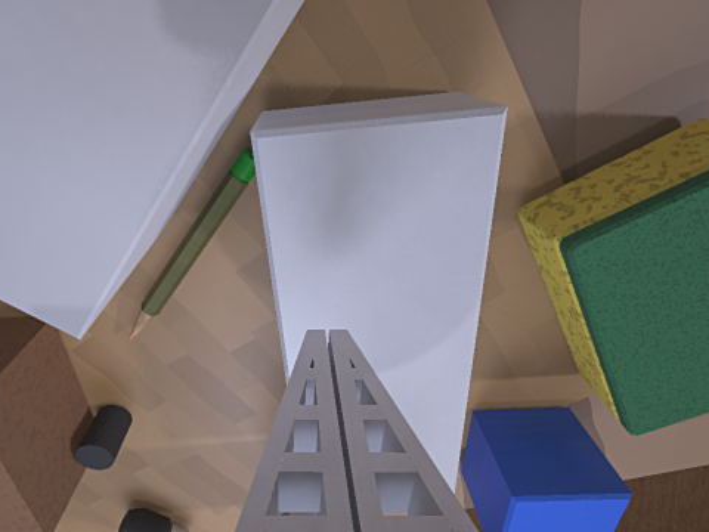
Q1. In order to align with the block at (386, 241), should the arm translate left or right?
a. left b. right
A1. b

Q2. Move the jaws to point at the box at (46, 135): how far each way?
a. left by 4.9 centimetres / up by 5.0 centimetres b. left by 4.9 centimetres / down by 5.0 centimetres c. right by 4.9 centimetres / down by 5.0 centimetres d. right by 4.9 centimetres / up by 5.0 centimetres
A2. a

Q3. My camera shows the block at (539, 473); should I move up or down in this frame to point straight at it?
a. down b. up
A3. a

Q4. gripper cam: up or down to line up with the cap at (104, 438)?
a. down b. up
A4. a

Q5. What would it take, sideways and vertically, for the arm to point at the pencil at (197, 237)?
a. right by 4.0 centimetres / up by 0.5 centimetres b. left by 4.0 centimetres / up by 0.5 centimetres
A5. b

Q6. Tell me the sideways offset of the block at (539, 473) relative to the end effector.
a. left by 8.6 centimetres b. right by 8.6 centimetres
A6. b

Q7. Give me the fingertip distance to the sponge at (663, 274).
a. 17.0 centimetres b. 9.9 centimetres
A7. b

